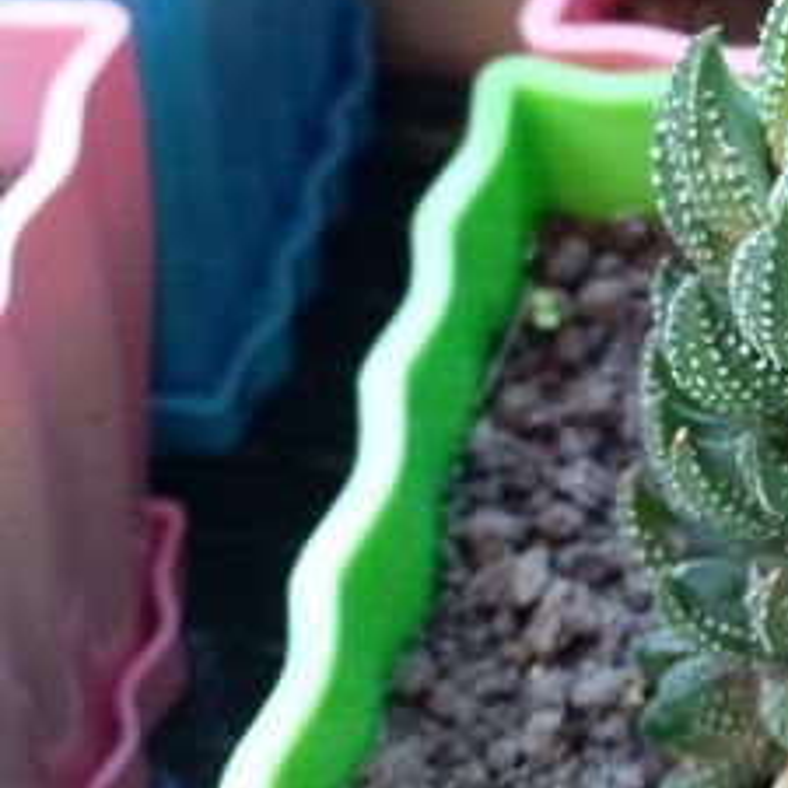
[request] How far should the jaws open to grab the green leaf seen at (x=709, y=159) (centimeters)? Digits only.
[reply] 0.9
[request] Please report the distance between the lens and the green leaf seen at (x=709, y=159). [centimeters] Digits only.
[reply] 26.0
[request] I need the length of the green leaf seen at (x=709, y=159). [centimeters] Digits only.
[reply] 1.9
